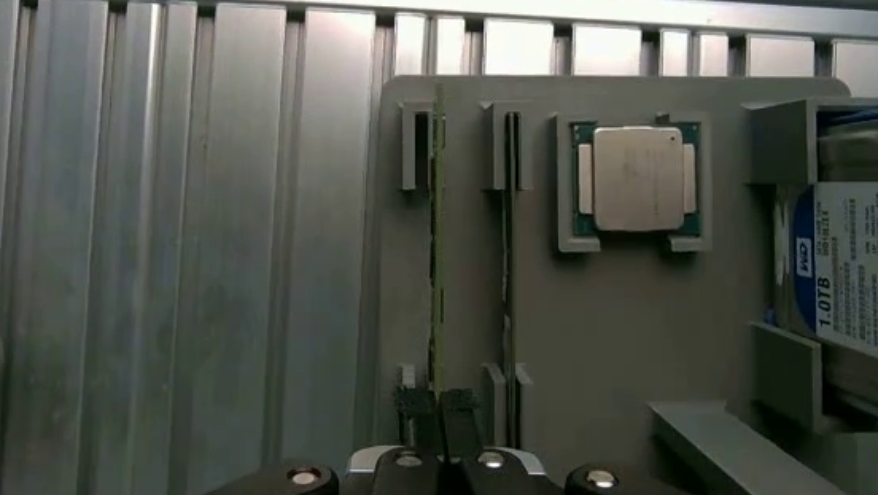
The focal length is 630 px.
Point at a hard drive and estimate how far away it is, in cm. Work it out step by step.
Position in the image: (859, 272)
Edge pixels: (845, 115), (845, 390)
Size in pixels = 390 - 115 = 275 px
Actual size ~ 10.0 cm
Distance = focal length * actual size / size in pixels = 630 * 10.0 / 275 = 22.9 cm
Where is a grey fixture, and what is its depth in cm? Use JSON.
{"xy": [613, 335], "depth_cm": 26.8}
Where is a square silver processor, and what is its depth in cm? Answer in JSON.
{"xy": [638, 179], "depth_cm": 25.6}
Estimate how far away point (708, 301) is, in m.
0.27
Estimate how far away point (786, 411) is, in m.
0.25
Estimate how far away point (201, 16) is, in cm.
28.2
